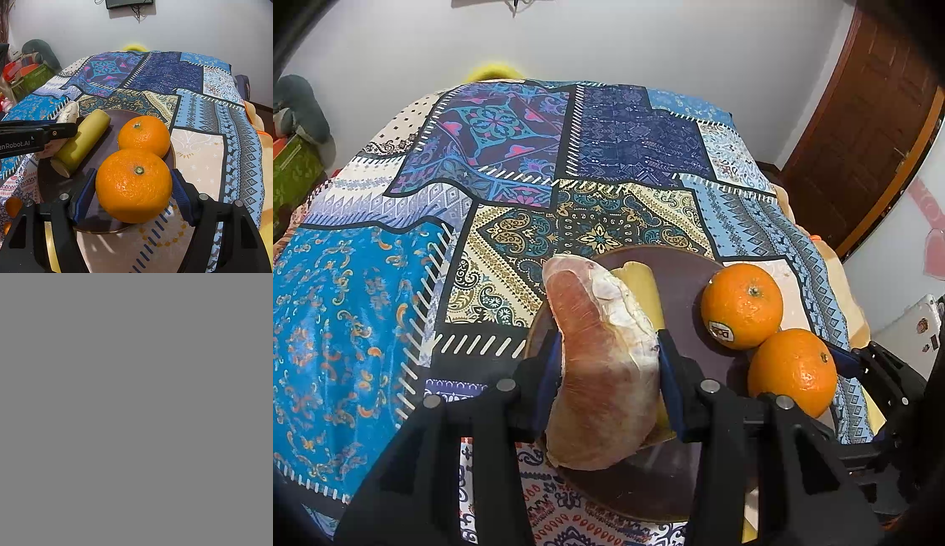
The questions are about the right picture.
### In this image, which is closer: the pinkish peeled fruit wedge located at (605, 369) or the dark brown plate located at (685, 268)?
It looks like the pinkish peeled fruit wedge is nearer.

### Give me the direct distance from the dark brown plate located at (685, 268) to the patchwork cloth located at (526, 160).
It comes to 210 mm.

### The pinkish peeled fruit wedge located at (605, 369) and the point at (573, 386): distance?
It comes to 17 mm.

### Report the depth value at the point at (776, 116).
Somewhere near 1309 mm.

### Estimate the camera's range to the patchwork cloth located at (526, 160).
264 mm from the camera.

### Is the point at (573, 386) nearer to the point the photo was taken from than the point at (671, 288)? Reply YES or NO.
YES

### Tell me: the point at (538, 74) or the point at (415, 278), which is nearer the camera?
It's the point at (415, 278).

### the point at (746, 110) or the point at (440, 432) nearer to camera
The point at (440, 432) sits closer.

